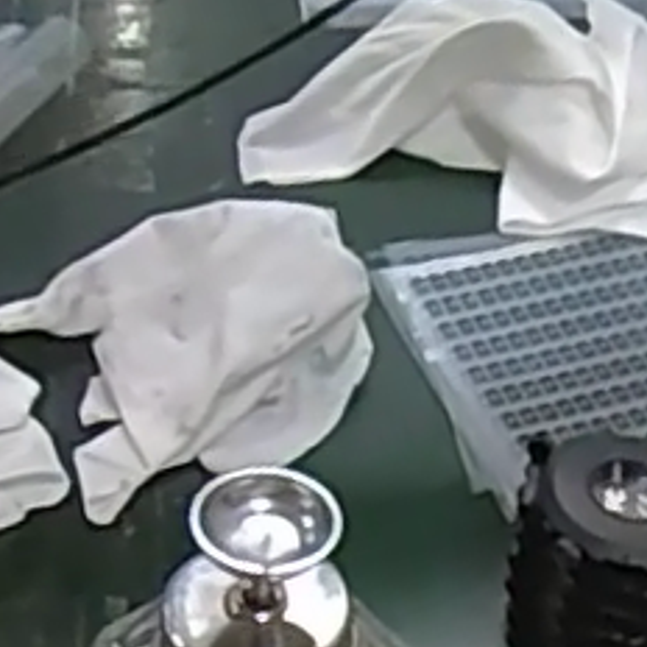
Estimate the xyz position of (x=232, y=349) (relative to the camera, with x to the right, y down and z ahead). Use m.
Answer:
(-0.027, 0.008, 0.476)

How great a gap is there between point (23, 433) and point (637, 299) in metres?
0.21

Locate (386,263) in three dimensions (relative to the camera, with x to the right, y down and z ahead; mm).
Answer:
(22, -21, 545)

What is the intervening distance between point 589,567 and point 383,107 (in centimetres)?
26.8

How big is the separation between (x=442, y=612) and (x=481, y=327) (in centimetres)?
10.8

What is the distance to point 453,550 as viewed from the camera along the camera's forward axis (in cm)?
45.4

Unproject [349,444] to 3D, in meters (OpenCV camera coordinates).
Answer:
(0.008, 0.038, 0.485)

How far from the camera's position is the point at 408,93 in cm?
59.6

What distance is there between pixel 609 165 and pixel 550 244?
0.114 ft

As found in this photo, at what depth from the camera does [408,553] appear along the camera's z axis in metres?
0.45

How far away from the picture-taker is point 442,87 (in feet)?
1.95

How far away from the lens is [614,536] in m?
0.38

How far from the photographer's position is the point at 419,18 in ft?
2.01

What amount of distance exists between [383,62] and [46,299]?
0.585ft

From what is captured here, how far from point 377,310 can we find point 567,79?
124 millimetres

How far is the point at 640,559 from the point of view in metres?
0.37

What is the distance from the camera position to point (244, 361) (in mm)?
475

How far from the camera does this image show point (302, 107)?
612mm
